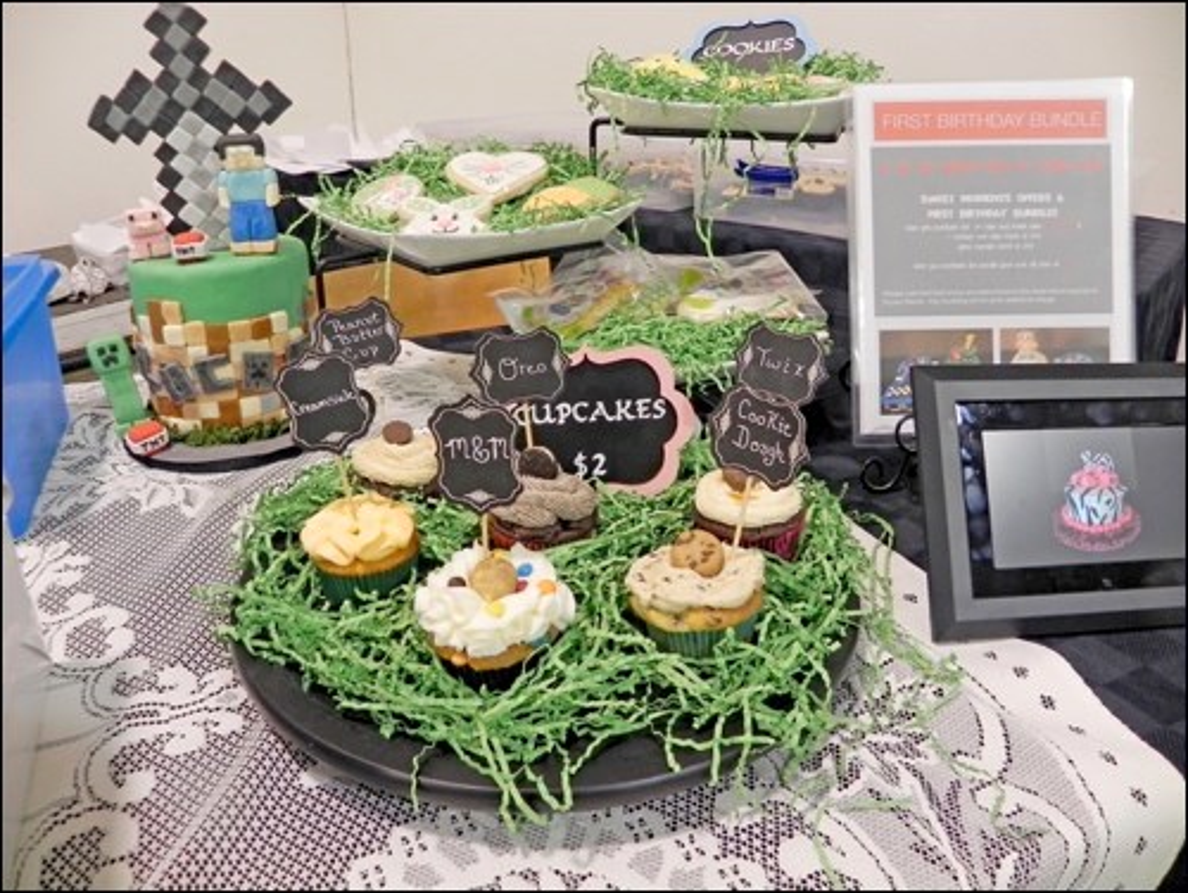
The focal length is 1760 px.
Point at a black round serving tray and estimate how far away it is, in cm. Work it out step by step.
Location: (455, 775)
Edges: (260, 708), (735, 765)
Apparent size = sqrt((735 - 260)^2 + (765 - 708)^2) = 478 px
Real size ≈ 26.5 cm
Distance = focal length * real size / apparent size = 1760 * 26.5 / 478 = 97.6 cm
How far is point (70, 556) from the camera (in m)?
1.25
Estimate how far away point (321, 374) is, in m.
1.12
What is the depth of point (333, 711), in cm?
101.0
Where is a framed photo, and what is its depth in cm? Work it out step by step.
Location: (984, 231)
Edges: (856, 440), (1089, 79)
Apparent size = sqrt((1089 - 856)^2 + (440 - 79)^2) = 430 px
Real size ≈ 31.1 cm
Distance = focal length * real size / apparent size = 1760 * 31.1 / 430 = 127.3 cm
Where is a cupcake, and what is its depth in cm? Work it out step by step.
Location: (493, 611)
Edges: (426, 632), (569, 587)
Apparent size = sqrt((569 - 426)^2 + (632 - 587)^2) = 150 px
Real size ≈ 8.8 cm
Distance = focal length * real size / apparent size = 1760 * 8.8 / 150 = 103.3 cm
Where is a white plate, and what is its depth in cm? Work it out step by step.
Location: (478, 241)
Edges: (310, 210), (633, 212)
Apparent size = sqrt((633 - 310)^2 + (212 - 210)^2) = 323 px
Real size ≈ 25.2 cm
Distance = focal length * real size / apparent size = 1760 * 25.2 / 323 = 137.3 cm
